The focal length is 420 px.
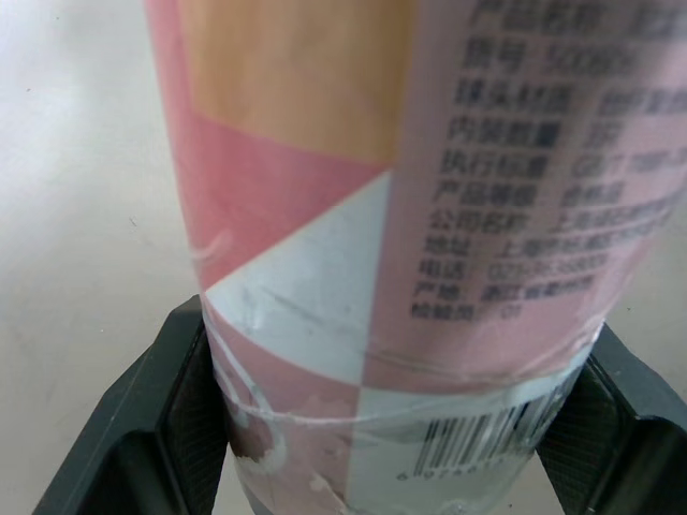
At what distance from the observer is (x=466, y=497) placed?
0.07 meters

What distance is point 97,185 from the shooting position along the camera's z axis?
0.13 metres

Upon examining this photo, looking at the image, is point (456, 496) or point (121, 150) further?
point (121, 150)

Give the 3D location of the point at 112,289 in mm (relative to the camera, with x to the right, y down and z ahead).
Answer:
(-65, 9, 117)

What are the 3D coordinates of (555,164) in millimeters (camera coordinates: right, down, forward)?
(23, -10, 47)

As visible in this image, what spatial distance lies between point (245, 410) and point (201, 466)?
13mm

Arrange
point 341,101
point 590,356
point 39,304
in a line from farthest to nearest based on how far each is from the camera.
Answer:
point 39,304 > point 590,356 > point 341,101

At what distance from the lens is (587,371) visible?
0.210 feet

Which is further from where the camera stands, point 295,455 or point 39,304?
point 39,304

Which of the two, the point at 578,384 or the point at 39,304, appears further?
the point at 39,304

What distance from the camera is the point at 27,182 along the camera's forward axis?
5.03 inches

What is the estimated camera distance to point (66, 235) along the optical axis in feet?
0.40

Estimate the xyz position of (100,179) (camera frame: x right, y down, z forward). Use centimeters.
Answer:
(-7.5, -2.4, 12.9)

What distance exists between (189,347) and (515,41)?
0.196 ft

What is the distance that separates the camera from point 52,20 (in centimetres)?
14.6

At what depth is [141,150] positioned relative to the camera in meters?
0.13

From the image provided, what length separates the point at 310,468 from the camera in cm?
6.2

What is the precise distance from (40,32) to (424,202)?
0.17 m

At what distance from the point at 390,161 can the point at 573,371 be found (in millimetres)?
43

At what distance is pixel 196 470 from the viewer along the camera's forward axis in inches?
2.58

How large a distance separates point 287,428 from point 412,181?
3.9 cm

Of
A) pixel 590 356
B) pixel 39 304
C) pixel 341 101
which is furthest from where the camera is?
pixel 39 304
